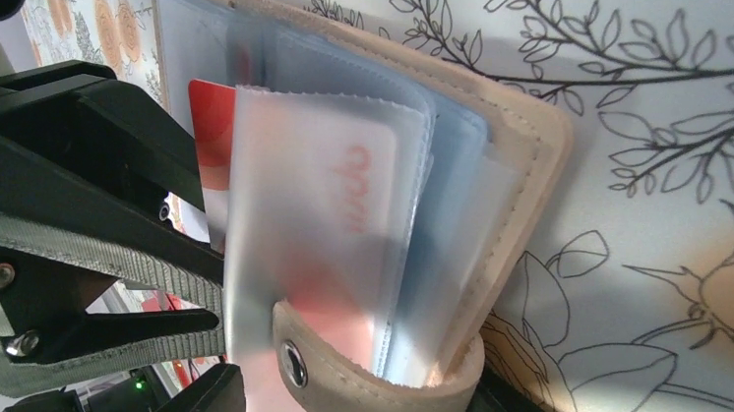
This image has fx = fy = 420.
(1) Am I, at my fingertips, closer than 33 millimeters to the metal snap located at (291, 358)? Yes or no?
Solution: Yes.
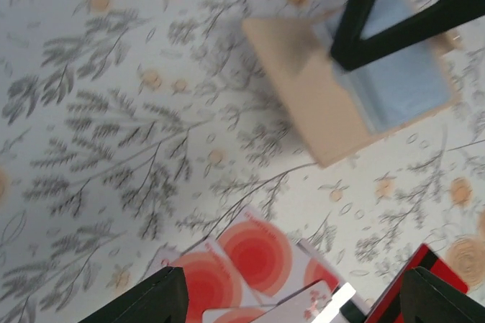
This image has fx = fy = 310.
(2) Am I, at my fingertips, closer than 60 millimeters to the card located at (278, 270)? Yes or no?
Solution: No.
